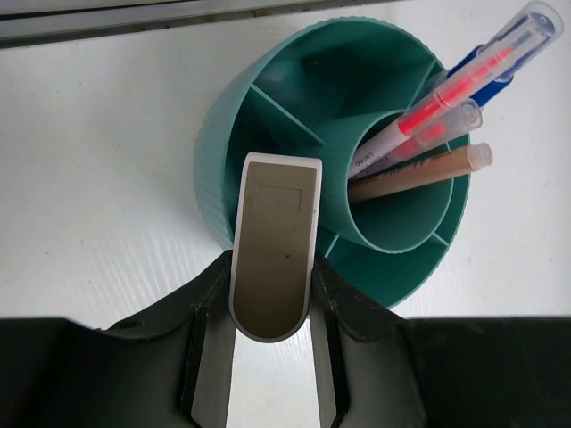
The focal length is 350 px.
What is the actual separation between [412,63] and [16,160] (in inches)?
8.53

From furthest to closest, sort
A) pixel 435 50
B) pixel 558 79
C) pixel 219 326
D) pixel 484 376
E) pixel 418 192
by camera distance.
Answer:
pixel 558 79 → pixel 435 50 → pixel 418 192 → pixel 219 326 → pixel 484 376

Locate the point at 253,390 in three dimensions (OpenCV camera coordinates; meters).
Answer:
(-0.027, 0.136, 0.275)

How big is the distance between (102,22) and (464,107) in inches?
8.84

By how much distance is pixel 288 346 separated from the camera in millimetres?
283

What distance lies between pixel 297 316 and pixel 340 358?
0.056 meters

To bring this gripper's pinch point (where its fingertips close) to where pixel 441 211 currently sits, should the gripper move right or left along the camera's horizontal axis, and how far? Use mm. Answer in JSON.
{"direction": "right", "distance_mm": 77}

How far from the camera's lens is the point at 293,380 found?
29.0cm

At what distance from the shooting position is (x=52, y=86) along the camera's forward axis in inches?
7.53

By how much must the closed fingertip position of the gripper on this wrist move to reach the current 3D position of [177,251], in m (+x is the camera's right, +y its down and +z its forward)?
(-0.068, 0.006, 0.084)

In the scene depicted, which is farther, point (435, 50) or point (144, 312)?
point (435, 50)

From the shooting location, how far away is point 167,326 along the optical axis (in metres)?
0.070

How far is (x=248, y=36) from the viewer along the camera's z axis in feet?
0.761

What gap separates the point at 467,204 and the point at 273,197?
292mm

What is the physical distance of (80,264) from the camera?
0.210 m

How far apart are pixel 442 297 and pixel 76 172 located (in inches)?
13.21

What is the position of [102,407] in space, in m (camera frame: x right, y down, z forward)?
(-0.026, 0.026, 0.047)

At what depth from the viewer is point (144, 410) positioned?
60 mm

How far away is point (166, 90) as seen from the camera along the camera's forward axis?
216 mm

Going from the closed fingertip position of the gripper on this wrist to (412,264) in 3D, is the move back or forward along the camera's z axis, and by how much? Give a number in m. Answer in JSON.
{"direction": "forward", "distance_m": 0.055}

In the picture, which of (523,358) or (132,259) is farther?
(132,259)

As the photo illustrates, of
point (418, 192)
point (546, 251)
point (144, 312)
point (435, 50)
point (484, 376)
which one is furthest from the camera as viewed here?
point (546, 251)

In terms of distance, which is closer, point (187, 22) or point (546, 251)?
point (187, 22)

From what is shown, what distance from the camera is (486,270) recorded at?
1.233 ft

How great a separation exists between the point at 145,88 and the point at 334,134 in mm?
125

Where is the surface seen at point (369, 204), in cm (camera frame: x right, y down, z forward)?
(4.5, -0.8, 19.3)

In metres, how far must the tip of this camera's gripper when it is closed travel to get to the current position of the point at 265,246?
0.028
